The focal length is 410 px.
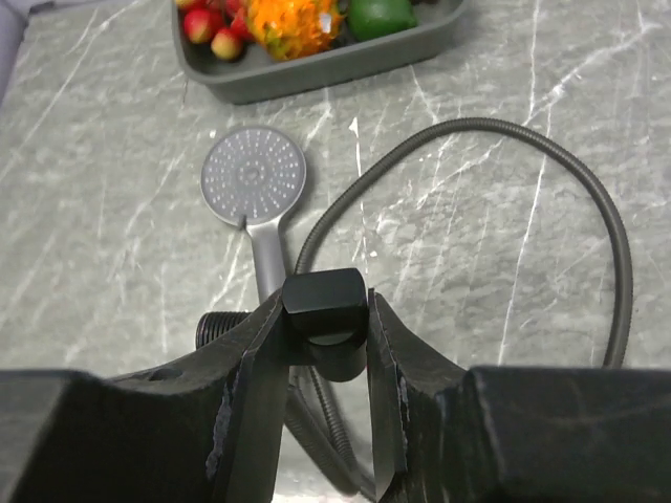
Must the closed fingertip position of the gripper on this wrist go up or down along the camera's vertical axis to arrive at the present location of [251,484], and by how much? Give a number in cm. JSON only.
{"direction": "down", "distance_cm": 2.9}

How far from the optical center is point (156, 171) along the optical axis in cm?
50.4

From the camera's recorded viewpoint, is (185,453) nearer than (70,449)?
No

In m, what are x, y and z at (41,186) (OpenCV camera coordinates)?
(-0.387, -0.081, 0.522)

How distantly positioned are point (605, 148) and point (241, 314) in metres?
0.44

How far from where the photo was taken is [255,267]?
16.67 inches

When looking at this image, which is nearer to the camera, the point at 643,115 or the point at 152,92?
the point at 643,115

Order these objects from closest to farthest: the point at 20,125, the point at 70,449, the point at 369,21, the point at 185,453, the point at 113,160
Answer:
the point at 70,449 < the point at 185,453 < the point at 369,21 < the point at 113,160 < the point at 20,125

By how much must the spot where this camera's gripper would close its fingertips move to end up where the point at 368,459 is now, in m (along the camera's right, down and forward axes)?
(0.027, 0.166, 0.211)

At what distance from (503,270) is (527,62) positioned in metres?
0.26

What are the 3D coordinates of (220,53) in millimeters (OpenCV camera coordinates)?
(-157, -250, 522)

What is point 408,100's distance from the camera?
0.49 m

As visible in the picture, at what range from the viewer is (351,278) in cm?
12.4

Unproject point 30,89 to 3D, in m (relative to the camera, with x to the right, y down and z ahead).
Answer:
(-0.452, -0.231, 0.589)

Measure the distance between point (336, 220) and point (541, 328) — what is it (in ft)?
0.75

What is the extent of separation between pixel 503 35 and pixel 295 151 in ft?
0.99

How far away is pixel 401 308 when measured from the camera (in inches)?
15.84

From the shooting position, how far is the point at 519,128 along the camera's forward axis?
44.5cm

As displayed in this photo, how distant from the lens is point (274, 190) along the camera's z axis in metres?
0.44

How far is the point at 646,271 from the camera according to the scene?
38.1 centimetres

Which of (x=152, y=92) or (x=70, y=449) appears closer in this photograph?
(x=70, y=449)

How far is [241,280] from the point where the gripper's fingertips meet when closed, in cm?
30.5

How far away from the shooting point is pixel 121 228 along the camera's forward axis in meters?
0.48

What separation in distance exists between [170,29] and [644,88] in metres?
0.62

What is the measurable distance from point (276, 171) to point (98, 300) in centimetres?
24.4

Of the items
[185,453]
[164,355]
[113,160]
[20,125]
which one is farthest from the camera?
[20,125]

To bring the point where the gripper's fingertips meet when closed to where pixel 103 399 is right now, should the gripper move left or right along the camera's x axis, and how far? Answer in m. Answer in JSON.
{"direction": "left", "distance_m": 0.018}
